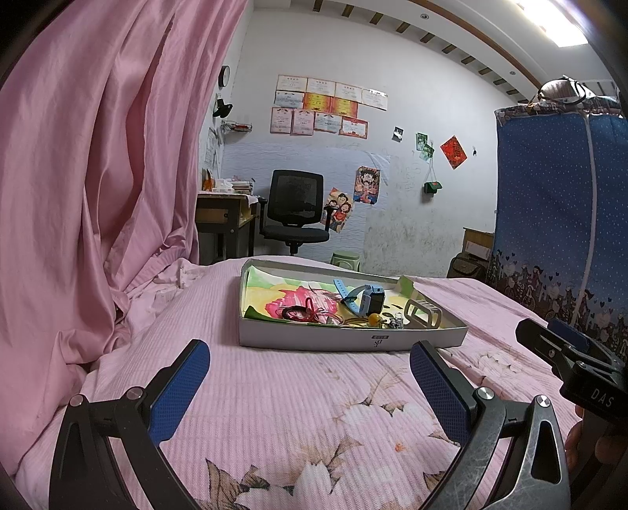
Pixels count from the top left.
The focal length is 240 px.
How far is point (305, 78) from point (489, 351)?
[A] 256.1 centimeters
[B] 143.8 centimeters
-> A
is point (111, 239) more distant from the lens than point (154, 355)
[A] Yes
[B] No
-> A
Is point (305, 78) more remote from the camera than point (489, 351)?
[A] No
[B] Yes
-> B
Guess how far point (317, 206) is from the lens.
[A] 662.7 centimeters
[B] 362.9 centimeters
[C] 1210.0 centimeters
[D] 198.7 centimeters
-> D
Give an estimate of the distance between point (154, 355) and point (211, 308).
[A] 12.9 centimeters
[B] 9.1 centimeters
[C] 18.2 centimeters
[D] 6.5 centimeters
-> A
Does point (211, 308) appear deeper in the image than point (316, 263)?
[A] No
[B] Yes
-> A
